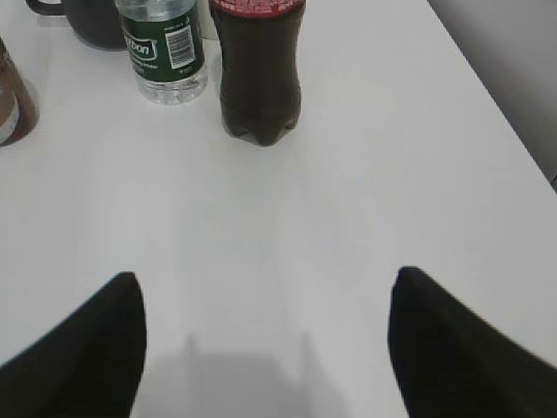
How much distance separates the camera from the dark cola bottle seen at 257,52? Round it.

About 34 cm.

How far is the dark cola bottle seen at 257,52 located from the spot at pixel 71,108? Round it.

About 18 cm.

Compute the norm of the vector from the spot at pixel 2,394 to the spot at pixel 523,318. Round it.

About 32 cm.

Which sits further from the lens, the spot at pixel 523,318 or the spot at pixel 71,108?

The spot at pixel 71,108.

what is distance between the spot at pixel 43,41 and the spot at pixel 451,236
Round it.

About 40 cm.

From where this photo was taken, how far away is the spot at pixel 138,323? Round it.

About 11 cm.

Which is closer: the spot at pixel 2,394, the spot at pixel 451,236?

The spot at pixel 2,394.

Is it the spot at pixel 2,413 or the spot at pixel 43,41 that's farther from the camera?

The spot at pixel 43,41.

